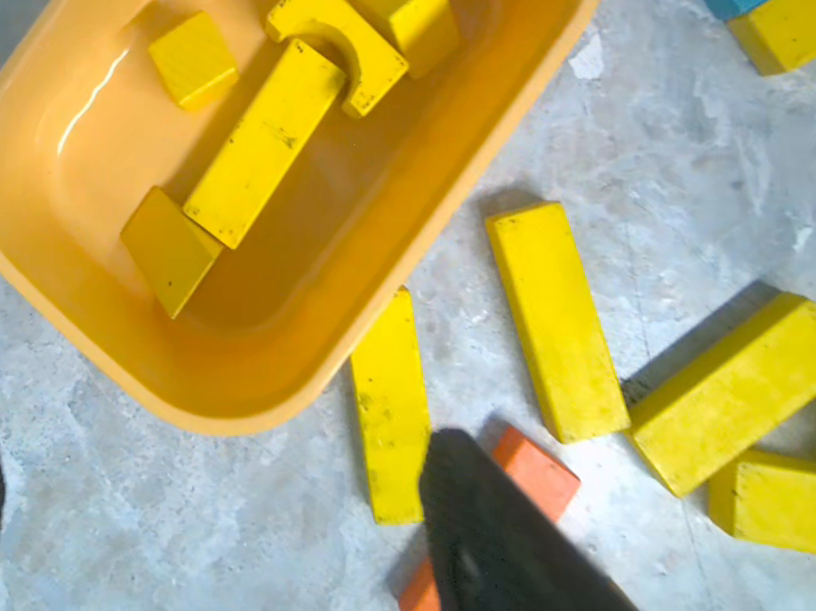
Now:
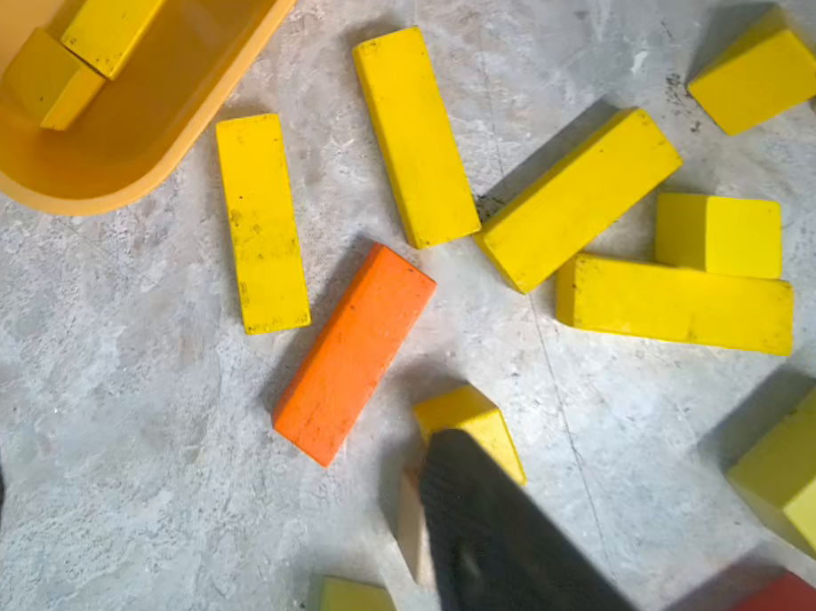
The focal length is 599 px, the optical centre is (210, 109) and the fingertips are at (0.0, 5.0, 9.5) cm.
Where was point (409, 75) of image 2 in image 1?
[552, 256]
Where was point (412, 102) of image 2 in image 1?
[556, 286]
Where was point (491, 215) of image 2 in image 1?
[638, 404]
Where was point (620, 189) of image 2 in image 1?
[786, 389]
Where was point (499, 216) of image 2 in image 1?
[649, 408]
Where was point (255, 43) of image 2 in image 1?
[410, 259]
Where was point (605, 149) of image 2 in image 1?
[770, 345]
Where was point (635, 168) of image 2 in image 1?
[804, 366]
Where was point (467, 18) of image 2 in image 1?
[609, 185]
